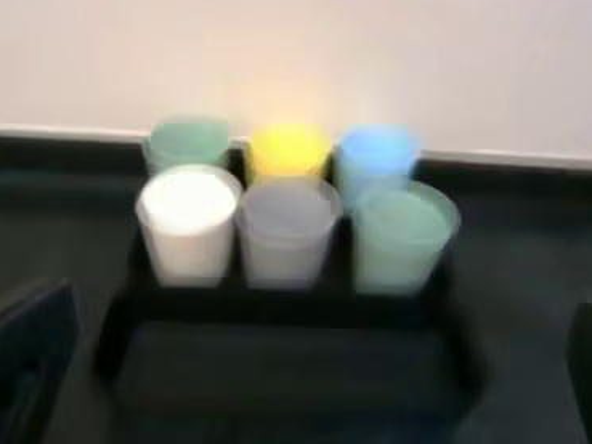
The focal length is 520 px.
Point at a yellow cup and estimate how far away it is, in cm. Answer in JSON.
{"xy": [289, 149], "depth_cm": 51.2}
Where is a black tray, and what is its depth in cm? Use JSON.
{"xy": [324, 350], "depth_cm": 41.8}
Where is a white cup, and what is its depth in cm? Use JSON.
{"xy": [188, 197], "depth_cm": 43.1}
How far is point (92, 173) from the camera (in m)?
0.552
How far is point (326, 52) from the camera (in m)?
0.506
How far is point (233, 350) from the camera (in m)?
0.409
